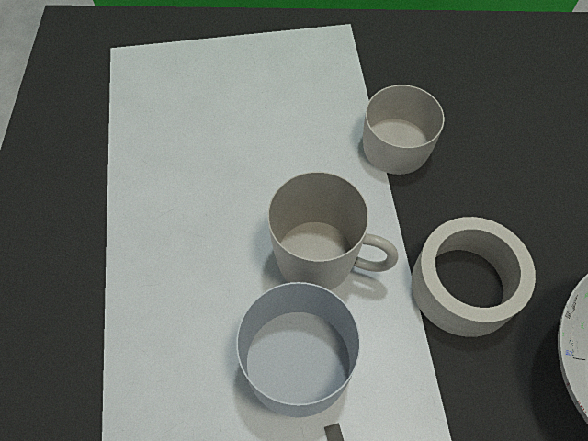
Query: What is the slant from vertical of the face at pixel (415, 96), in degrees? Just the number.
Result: 1
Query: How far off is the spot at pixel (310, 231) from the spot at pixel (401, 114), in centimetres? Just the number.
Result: 18
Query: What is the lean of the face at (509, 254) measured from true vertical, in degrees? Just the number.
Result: 1
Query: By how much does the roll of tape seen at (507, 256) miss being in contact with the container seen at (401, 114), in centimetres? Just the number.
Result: 8
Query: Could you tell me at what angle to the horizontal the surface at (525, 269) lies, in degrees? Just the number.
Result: 1
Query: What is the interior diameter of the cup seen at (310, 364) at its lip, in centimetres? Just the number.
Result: 10
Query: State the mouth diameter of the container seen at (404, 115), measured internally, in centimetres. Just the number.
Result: 8
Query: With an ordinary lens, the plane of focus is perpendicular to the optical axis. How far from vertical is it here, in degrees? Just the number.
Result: 63
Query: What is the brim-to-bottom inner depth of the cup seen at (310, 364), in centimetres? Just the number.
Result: 7
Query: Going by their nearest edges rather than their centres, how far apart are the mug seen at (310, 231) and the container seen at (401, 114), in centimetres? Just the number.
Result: 8
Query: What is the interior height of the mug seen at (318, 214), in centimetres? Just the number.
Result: 9
